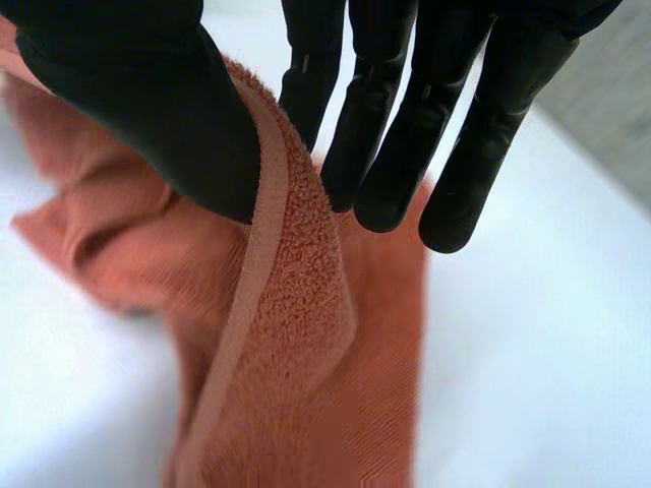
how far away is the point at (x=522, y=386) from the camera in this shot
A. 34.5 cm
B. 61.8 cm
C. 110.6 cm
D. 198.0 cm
A
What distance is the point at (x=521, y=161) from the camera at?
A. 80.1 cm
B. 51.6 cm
B
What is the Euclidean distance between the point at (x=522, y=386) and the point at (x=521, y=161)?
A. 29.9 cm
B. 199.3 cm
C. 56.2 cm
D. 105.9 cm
A
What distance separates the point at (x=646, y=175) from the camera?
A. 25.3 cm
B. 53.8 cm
B
